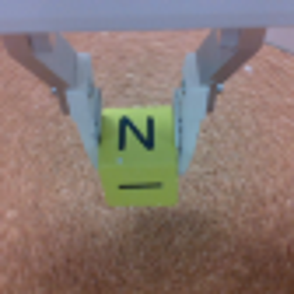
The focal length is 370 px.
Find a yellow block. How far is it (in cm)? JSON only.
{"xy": [138, 159], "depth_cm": 16.3}
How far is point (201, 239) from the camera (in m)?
0.23
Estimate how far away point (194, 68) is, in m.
0.15
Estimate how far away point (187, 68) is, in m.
0.15
